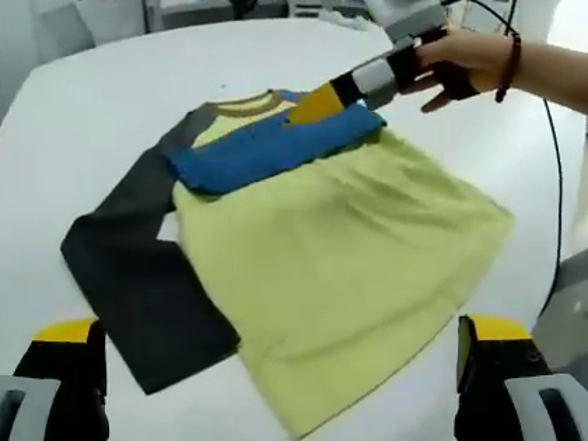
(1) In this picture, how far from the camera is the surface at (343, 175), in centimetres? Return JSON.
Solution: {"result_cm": 35.3}
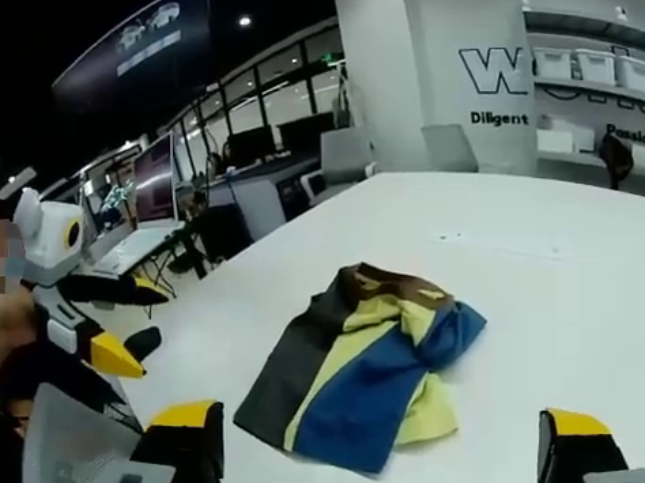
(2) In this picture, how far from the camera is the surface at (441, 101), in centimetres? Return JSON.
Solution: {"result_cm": 232.1}
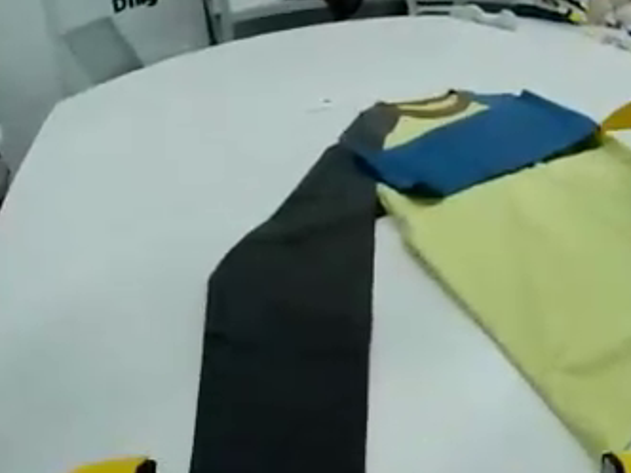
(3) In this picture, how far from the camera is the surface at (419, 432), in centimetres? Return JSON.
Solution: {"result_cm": 18.3}
